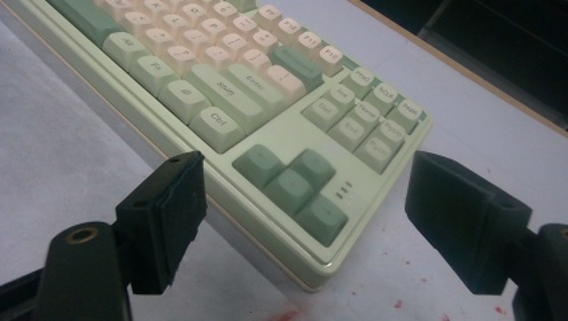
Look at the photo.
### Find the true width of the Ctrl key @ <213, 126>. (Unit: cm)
Somewhere near 2.2cm.

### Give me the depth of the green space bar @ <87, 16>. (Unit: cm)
That's 16.1cm.

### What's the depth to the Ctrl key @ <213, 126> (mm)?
It's roughly 140mm from the lens.

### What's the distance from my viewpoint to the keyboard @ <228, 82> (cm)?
It's about 16.1cm away.

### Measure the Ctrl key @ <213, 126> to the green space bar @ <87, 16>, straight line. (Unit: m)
Just about 0.101m.

